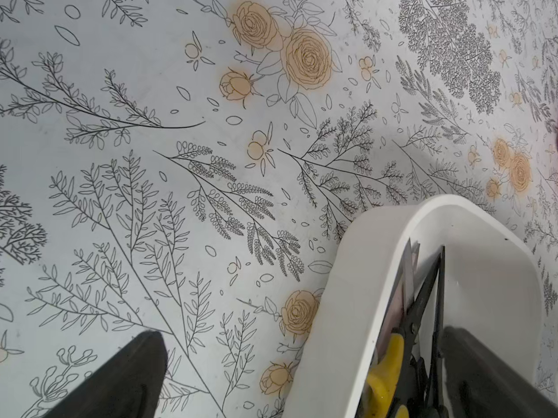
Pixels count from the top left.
In the wrist camera's image, what's the vertical gap between the scissors and the gripper's pointing direction (cm)?
Answer:
11.9 cm down
In order to align with the scissors, should the arm translate left or right?
Answer:
right
How much approach distance remains between the fingertips and the scissors (cm)?
Answer:
about 4.1 cm
